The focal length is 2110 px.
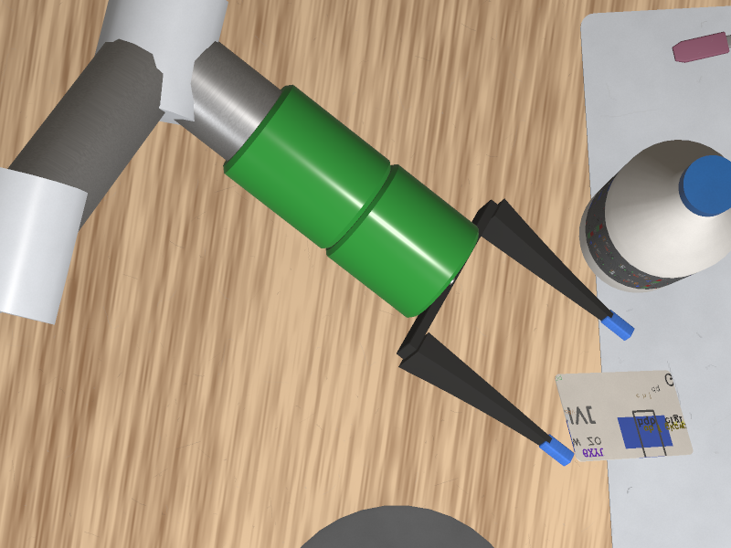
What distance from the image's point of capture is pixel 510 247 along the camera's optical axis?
1.258 m

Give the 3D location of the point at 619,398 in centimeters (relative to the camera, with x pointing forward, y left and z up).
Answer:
(124.6, -15.0, -7.4)

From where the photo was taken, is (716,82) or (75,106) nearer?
(75,106)

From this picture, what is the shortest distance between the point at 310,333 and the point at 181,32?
0.920 ft

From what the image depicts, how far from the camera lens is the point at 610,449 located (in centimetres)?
122.6

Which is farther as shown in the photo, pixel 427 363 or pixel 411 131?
pixel 411 131

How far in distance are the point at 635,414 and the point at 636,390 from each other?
0.63 inches

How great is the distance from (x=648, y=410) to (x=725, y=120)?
232mm

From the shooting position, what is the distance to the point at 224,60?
1.179m

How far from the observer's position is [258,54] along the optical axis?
1.387 meters

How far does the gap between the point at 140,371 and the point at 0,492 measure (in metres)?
0.119

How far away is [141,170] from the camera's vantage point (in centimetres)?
138.2

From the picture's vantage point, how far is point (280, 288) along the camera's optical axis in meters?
1.377

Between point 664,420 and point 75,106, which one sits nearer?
point 75,106

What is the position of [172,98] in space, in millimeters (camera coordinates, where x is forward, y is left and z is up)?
(1163, 106, 97)

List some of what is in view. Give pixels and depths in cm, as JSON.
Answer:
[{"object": "bottle", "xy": [660, 217], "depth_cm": 114.8}]

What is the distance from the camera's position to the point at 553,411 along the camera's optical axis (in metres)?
1.371

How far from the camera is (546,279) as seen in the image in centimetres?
126.5
